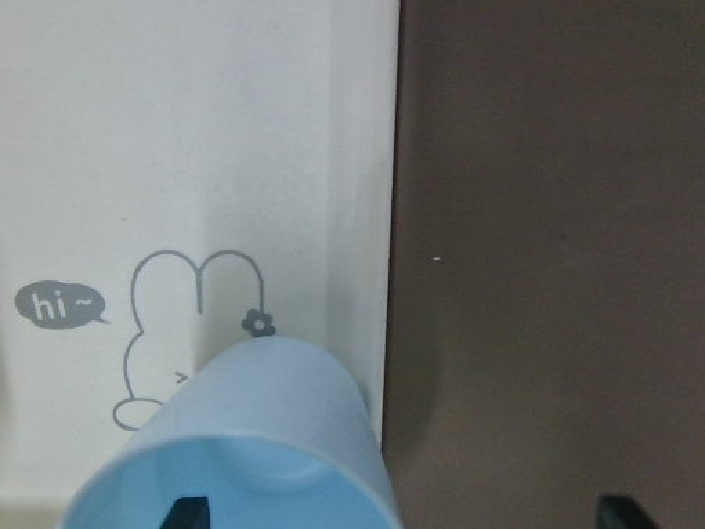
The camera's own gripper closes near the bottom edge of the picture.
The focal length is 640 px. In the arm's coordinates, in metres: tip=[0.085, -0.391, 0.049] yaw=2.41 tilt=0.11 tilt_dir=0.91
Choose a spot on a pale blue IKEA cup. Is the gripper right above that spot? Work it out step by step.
Pale blue IKEA cup: pixel (266, 435)
Going straight down, the gripper lands at: (409, 509)
Offset right in the picture ≈ -0.030 m
Offset up in the picture ≈ 0.033 m
Picture right, in the arm's axes = (cos(yaw), sin(yaw)) = (cos(2.41), sin(2.41)) = (-0.744, 0.668)
Picture up, in the arm's axes = (-sin(yaw), cos(yaw)) = (-0.668, -0.744)
Move = offset right * picture right + offset up * picture up = -0.030 * (-0.744, 0.668) + 0.033 * (-0.668, -0.744) = (0.000, -0.045) m
Goal = tip + move = (0.085, -0.391) + (0.000, -0.045) = (0.085, -0.436) m
Distance to move = sqrt(0.000^2 + (-0.045)^2) = 0.045 m
Lined up (within 0.02 m)? 0.045 >= 0.02, so no
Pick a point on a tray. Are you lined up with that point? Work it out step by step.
Tray: pixel (155, 126)
Going straight down, the gripper lands at: (409, 509)
Offset right in the picture ≈ -0.071 m
Offset up in the picture ≈ 0.096 m
Picture right, in the arm's axes = (cos(yaw), sin(yaw)) = (cos(2.41), sin(2.41)) = (-0.744, 0.668)
Picture up, in the arm's axes = (-sin(yaw), cos(yaw)) = (-0.668, -0.744)
Move = offset right * picture right + offset up * picture up = -0.071 * (-0.744, 0.668) + 0.096 * (-0.668, -0.744) = (-0.011, -0.119) m
Goal = tip + move = (0.085, -0.391) + (-0.011, -0.119) = (0.074, -0.510) m
Distance to move = sqrt((-0.011)^2 + (-0.119)^2) = 0.120 m
Lined up (within 0.02 m)? 0.120 >= 0.02, so no
